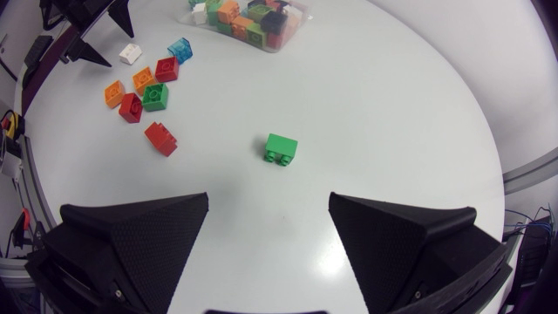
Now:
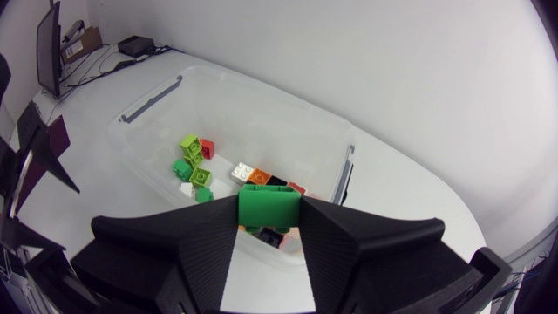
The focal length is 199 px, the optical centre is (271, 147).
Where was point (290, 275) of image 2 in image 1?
[297, 68]
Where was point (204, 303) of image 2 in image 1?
on the gripper
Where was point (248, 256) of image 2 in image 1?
[254, 51]
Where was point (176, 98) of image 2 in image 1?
out of view
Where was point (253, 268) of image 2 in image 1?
[259, 59]
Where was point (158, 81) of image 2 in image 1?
out of view
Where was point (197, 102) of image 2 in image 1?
out of view
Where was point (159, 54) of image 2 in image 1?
out of view
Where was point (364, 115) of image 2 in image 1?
out of view
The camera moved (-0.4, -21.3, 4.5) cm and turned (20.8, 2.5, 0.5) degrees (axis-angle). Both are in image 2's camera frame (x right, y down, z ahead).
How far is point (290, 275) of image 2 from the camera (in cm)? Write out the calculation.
Same point in image 1: (297, 68)
Lens distortion: too large to triangulate
Depth by eye ≈ 26.4 cm
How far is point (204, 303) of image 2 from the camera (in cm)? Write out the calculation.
Same point in image 1: it moves with the camera, so can't triangulate
Depth by eye ≈ 5.0 cm
